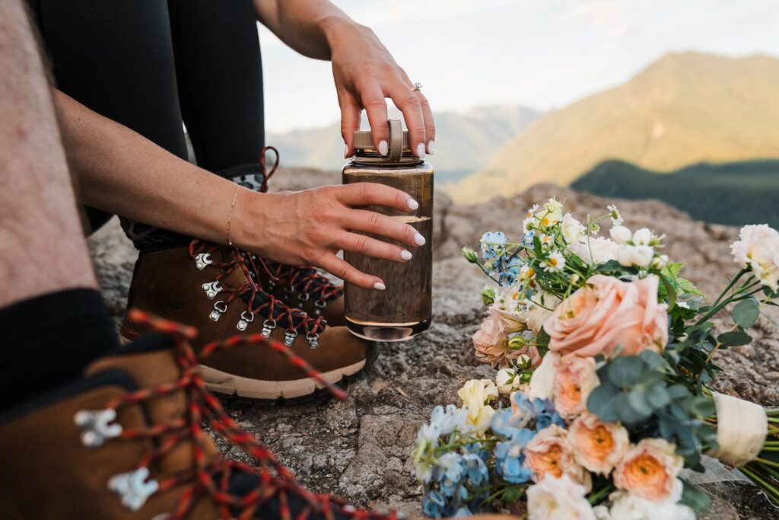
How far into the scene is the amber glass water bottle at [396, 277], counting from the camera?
about 88.0 cm
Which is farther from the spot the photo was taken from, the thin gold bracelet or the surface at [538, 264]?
the thin gold bracelet
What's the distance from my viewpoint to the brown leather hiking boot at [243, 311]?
about 92.4 cm
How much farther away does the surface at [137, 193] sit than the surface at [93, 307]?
about 25.0 cm
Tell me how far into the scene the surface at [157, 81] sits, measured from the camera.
about 90.0 cm
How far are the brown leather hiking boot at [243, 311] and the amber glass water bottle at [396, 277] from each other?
about 16.9 cm
